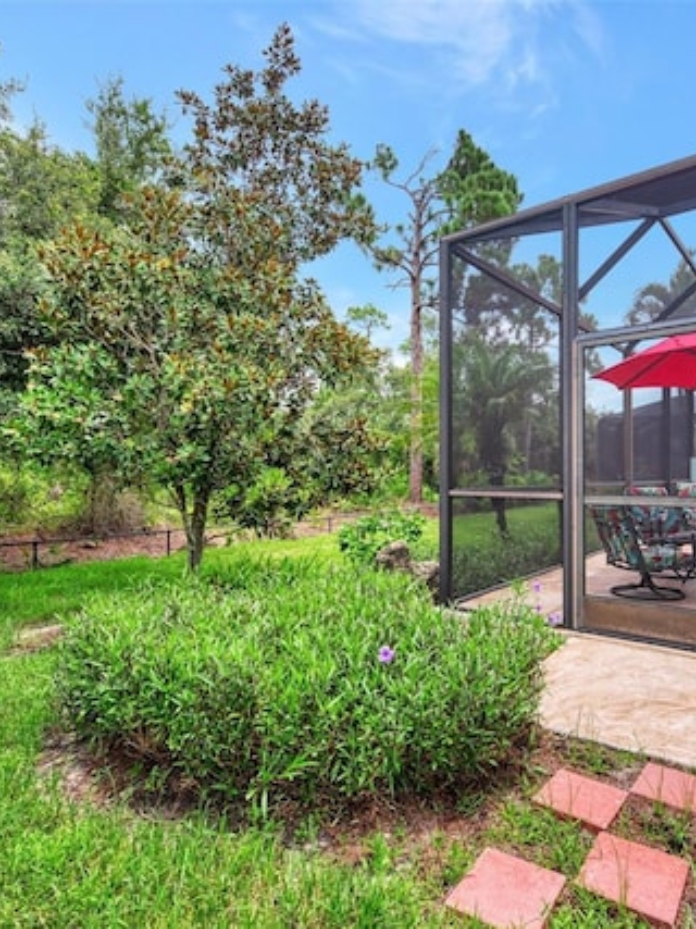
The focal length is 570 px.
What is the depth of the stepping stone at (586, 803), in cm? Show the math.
Endpoints: (544, 784), (618, 813)
True size: about 31.1 cm
Apparent size = sqrt((618 - 544)^2 + (813 - 784)^2) = 79 px
Distance from the camera = focal length * true size / apparent size = 570 * 31.1 / 79 = 224.4 cm
